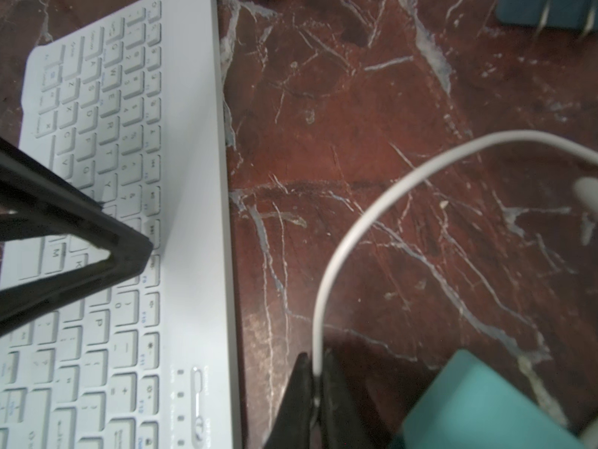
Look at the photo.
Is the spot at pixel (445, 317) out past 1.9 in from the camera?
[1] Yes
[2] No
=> [1]
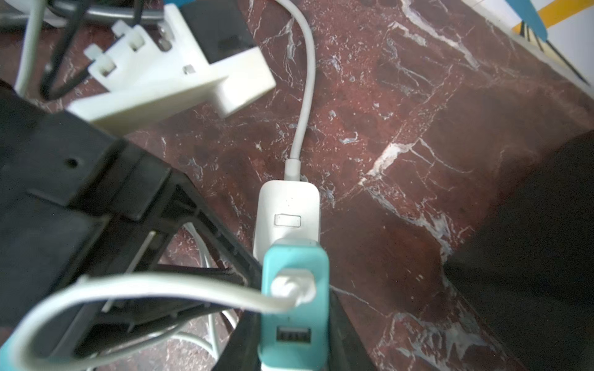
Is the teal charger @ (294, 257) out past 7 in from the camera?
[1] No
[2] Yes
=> [1]
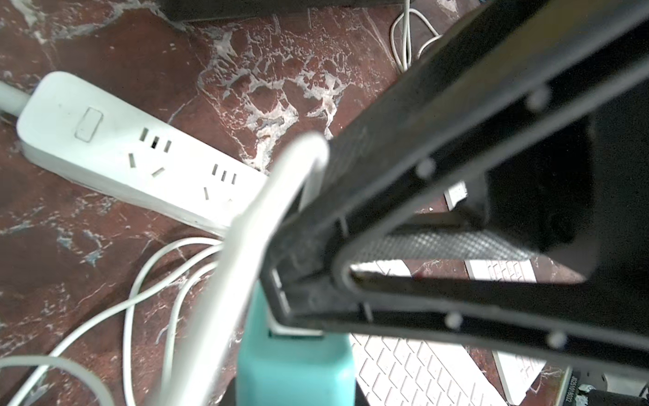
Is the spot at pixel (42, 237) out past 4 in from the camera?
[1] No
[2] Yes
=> [2]
